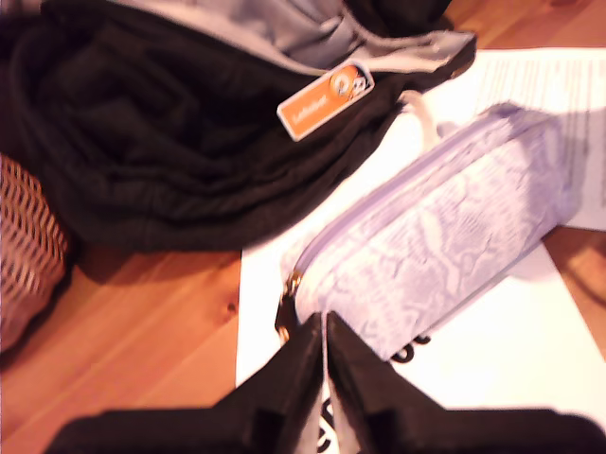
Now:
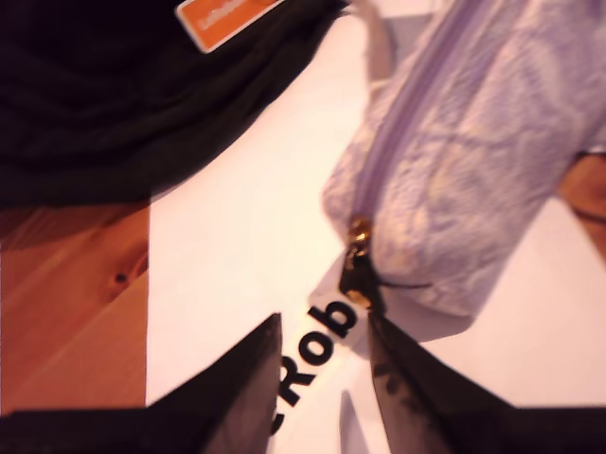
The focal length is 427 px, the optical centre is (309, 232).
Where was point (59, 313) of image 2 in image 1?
[186, 330]
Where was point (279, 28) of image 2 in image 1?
[354, 125]
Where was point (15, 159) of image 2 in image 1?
[166, 218]
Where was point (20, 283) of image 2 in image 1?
[157, 307]
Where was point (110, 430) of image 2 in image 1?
on the gripper
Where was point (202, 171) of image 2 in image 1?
[291, 230]
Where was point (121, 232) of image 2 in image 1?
[231, 273]
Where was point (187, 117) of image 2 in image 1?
[284, 190]
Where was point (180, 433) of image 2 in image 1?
on the gripper
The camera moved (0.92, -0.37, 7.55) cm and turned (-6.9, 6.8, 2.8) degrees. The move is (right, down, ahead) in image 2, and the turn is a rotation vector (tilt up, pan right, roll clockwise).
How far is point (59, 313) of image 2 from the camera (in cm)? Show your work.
In image 1: (186, 330)
Lens distortion: small
With the camera's turn undone = (186, 330) rotated by (6.9, -6.8, -2.8) degrees = (136, 287)
Shift in x = 136 − 59 = 77 px
Pixels from centre = 136 − 309 = -173 px
Depth = (focal length × move right − pixels from centre × move ahead) / shift = (427 × 0.92 − (-173) × 7.55) / 77 = (392.84 − (-1306.15)) / 77 = 1698.99 / 77 = 22.1 cm
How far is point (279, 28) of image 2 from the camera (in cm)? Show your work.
In image 1: (354, 125)
Lens distortion: small
With the camera's turn undone = (354, 125) rotated by (6.9, -6.8, -2.8) degrees = (297, 68)
Shift in y = 68 − 28 = 40 px
Pixels from centre = 68 − 232 = -164 px
Depth = (focal length × move down − pixels from centre × move ahead) / shift = (427 × (-0.37) − (-164) × 7.55) / 40 = (-157.99 − (-1238.2)) / 40 = 1080.21 / 40 = 27.0 cm
